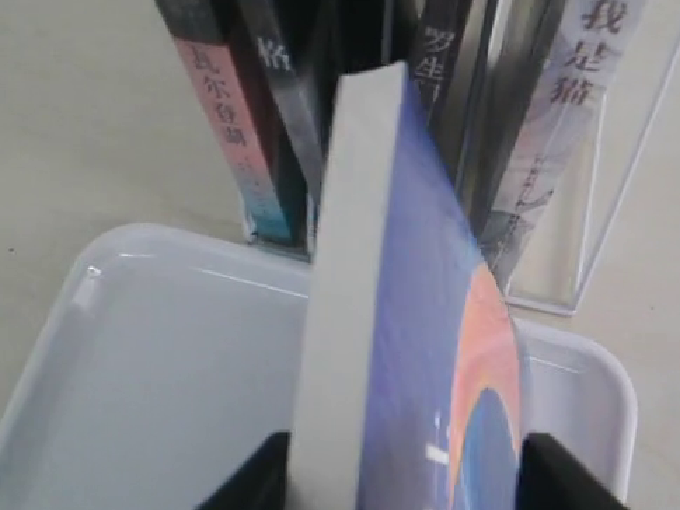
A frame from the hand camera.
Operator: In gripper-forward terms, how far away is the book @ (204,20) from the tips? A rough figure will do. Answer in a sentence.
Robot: It's 10 cm.
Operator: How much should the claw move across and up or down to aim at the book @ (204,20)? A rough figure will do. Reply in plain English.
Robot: Needs 6 cm to the left and 8 cm up to point at the book @ (204,20).
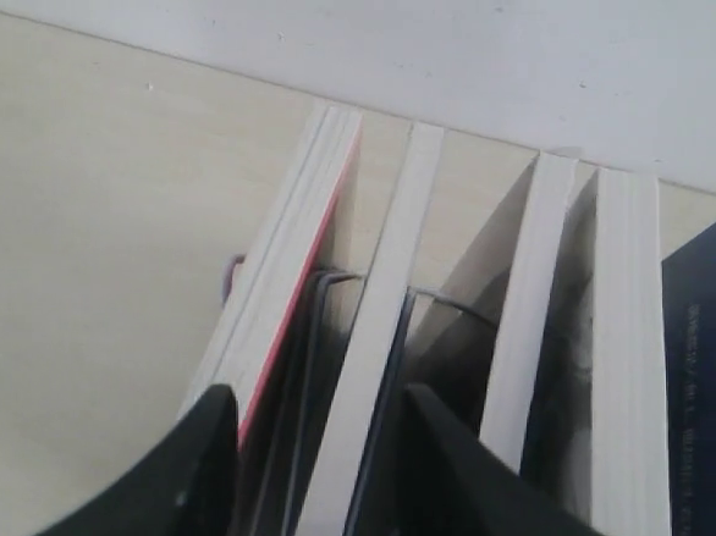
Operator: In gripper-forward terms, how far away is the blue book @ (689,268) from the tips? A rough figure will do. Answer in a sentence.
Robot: It's 9 cm.
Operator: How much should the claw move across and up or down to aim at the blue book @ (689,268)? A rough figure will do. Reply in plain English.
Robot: Needs 12 cm to the right and 0 cm up to point at the blue book @ (689,268).
